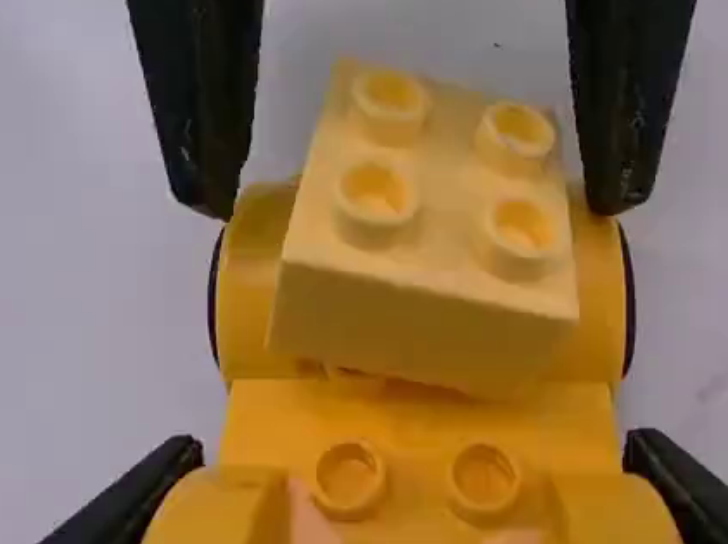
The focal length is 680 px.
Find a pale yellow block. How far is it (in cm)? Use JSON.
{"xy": [422, 225], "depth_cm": 7.8}
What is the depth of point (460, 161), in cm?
8.6
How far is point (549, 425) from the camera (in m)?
0.087
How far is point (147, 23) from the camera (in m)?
0.077
